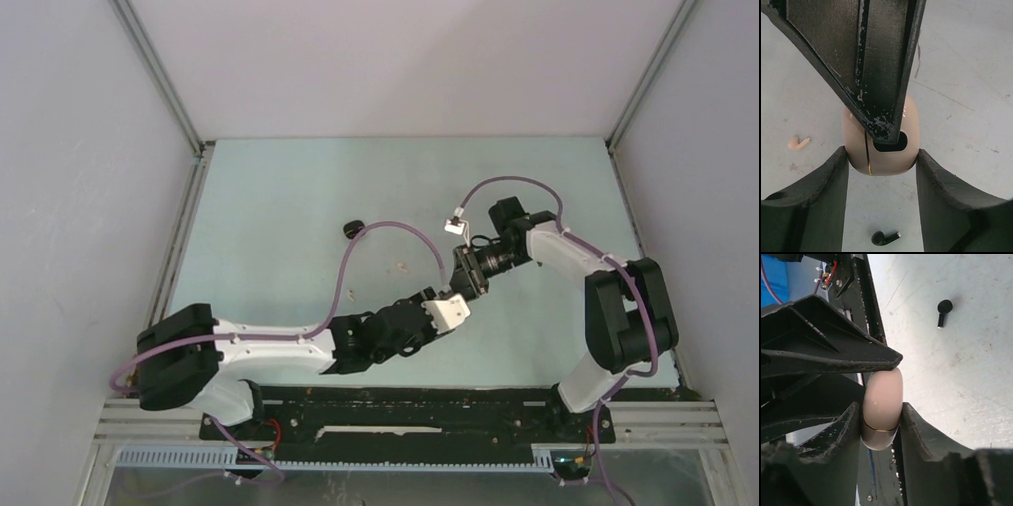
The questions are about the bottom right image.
Find the depth of the charging case at [883, 395]. A rough figure will do. Answer in a sentence.
Answer: I'd say 12 cm.
Find the depth of the surface at [908, 389]. A rough figure will do. Answer in a sentence.
Answer: I'd say 31 cm.
Find the depth of the surface at [899, 325]. A rough figure will do. Answer in a sentence.
Answer: I'd say 32 cm.
Find the depth of the surface at [882, 469]. A rough figure will do. Answer in a sentence.
Answer: I'd say 35 cm.
Find the depth of the surface at [811, 352]. A rough figure will do. Answer in a sentence.
Answer: I'd say 14 cm.
Find the depth of the surface at [844, 297]. A rough figure will do. Answer in a sentence.
Answer: I'd say 45 cm.
